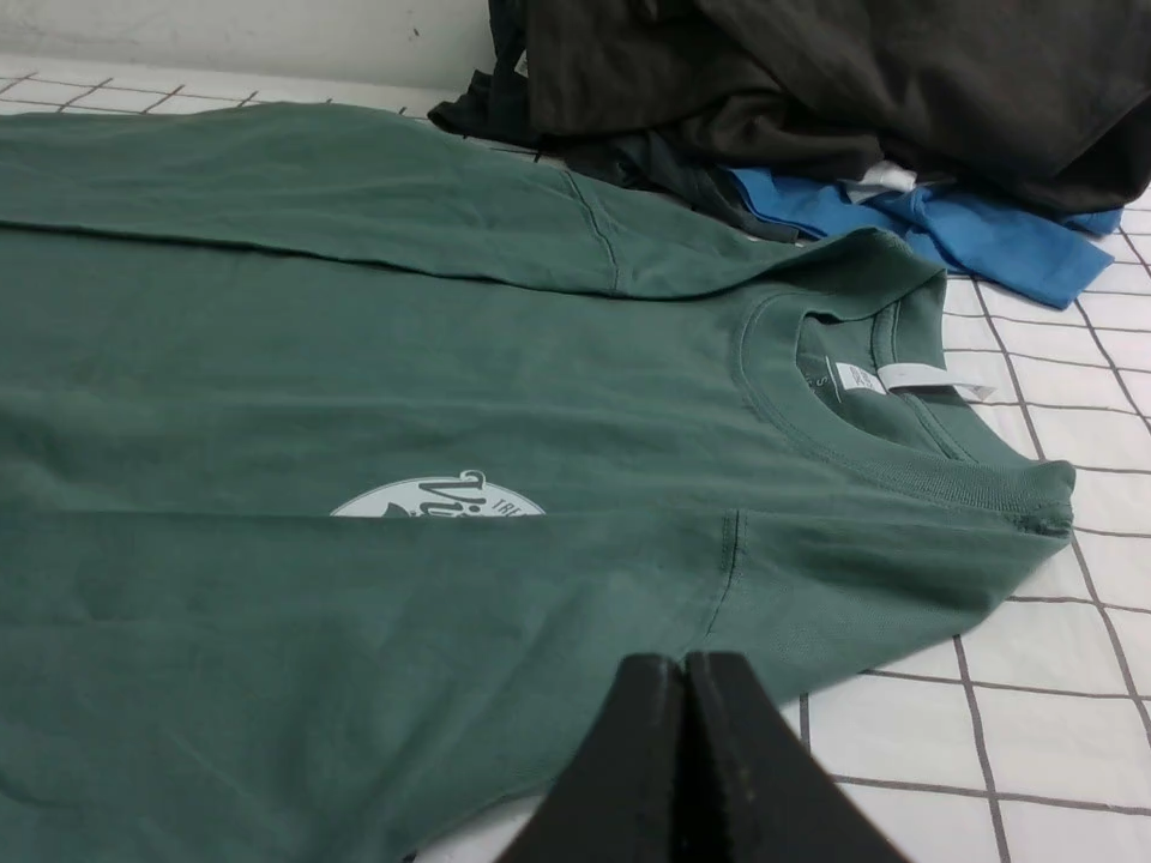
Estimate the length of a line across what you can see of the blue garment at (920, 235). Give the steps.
Actual size: about 18.3 cm
Endpoints: (753, 213), (1111, 262)
Size in the image = sqrt((1111 - 753)^2 + (262 - 213)^2) = 361 px
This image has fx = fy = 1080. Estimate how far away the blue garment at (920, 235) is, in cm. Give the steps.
Distance from the camera = focal length * actual size / size in the image = 1080 * 18.3 / 361 = 54.7 cm
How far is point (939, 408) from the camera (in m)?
0.45
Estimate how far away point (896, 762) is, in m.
0.31
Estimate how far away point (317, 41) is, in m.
0.71
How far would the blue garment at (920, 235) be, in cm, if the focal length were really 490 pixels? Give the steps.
Distance from the camera = focal length * actual size / size in the image = 490 * 18.3 / 361 = 24.8 cm
